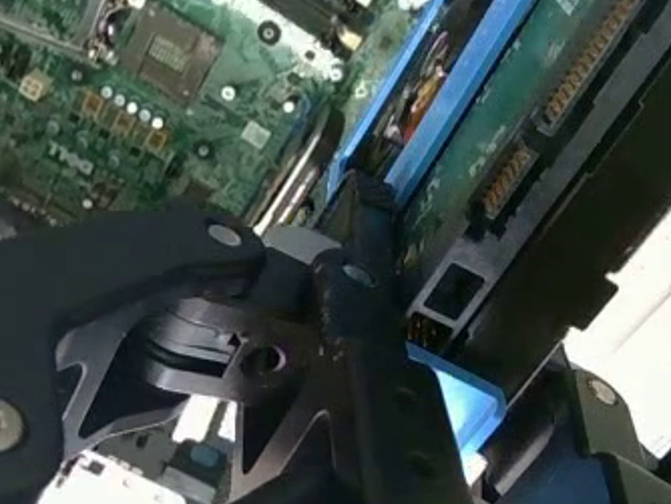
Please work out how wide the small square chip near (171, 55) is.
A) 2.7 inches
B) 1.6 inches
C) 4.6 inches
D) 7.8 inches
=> B) 1.6 inches
